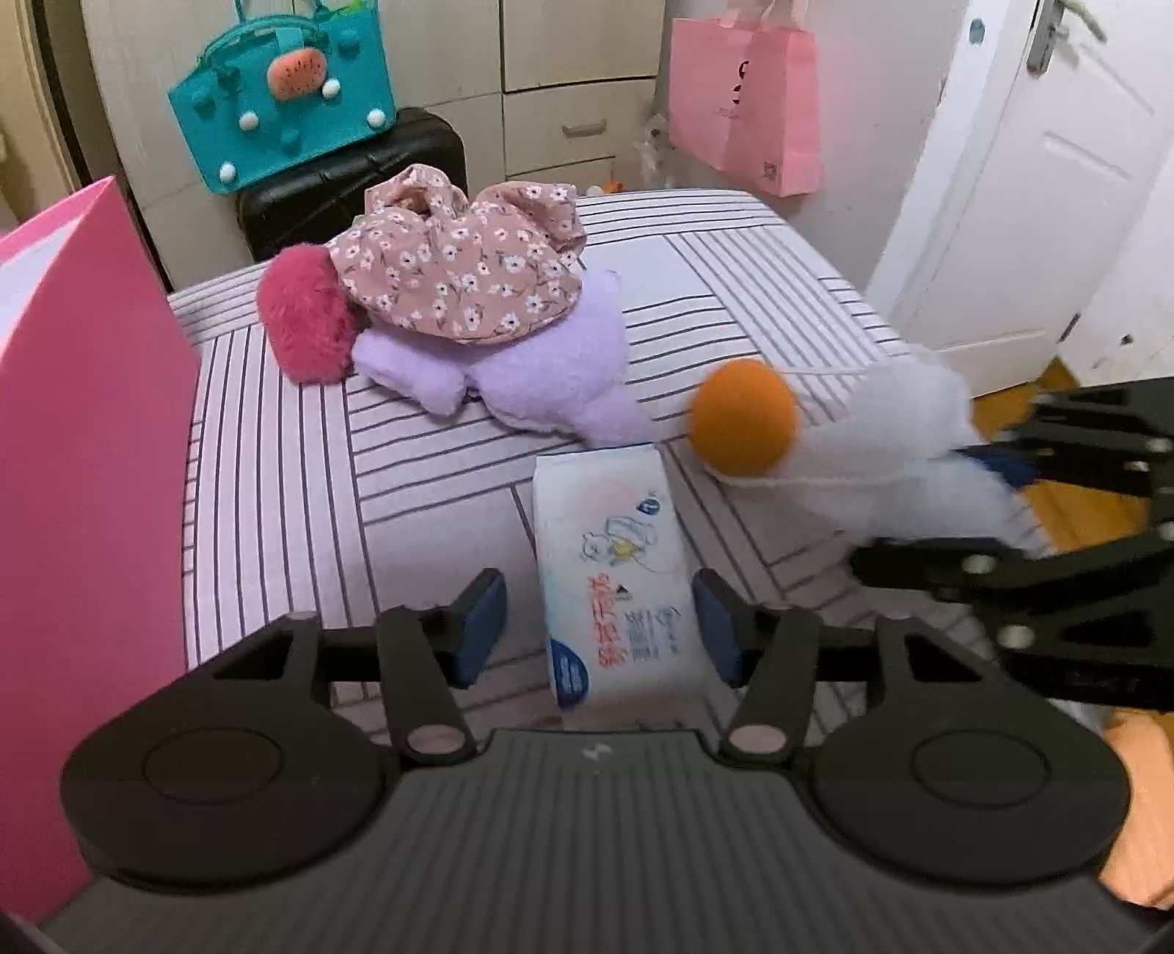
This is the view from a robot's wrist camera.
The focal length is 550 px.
Query: Would the sponge survive a crop that discards the left half of the image?
Result: Yes
Query: If my eyes are on the purple plush and I'm where the camera is, should I glance left or right to spot the orange ball?
Result: Right
Query: If the image is turned a quarter turn counterclockwise, does the white tissue pack end up higher or lower than the sponge?
Result: Lower
Query: If the arm on the image's left takes whichever of the two is further left, which does it take, the purple plush or the orange ball?
Result: The purple plush
Query: If the camera swivels sideways, in which direction, right or left, is the teal bag at pixel [286, 95] lost before it is ever centred?
Result: Right
